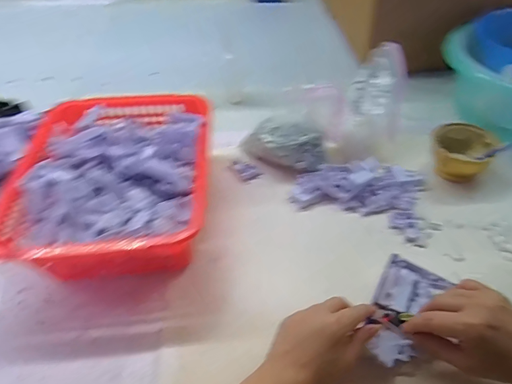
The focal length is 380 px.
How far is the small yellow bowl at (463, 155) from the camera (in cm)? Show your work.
Edges: (431, 143), (499, 143)
Actual size ≈ 10.6 cm
Size in the image = 499 − 431 = 68 px
Depth = focal length × actual size ÷ size in the image = 380 × 10.6 ÷ 68 = 59.2 cm
